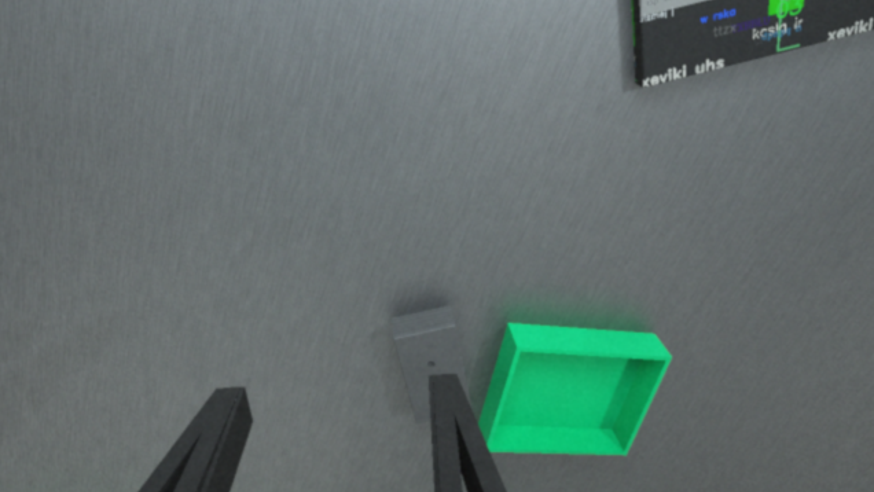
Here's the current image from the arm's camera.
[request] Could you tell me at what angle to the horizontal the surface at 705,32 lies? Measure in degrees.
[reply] 0
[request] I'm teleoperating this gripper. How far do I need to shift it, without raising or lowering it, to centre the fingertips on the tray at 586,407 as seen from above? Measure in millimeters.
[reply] 207
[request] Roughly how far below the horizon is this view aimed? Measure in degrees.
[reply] 59
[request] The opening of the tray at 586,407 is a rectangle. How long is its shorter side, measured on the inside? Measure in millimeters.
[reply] 75
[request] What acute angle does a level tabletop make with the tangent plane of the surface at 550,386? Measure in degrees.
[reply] 0
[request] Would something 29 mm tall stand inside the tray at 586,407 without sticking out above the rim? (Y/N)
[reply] N.
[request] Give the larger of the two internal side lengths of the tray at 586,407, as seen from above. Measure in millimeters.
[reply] 89
